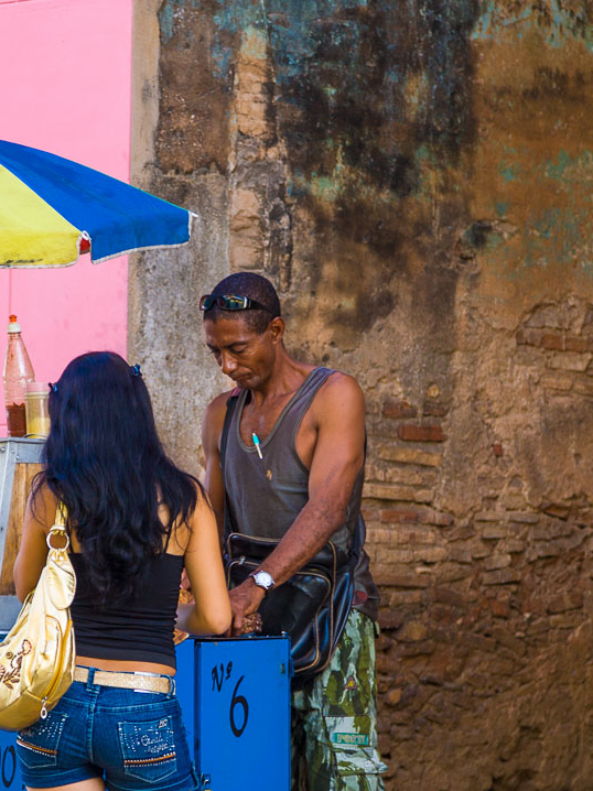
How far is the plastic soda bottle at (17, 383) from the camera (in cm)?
1275.0
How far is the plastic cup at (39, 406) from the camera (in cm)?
1265.6
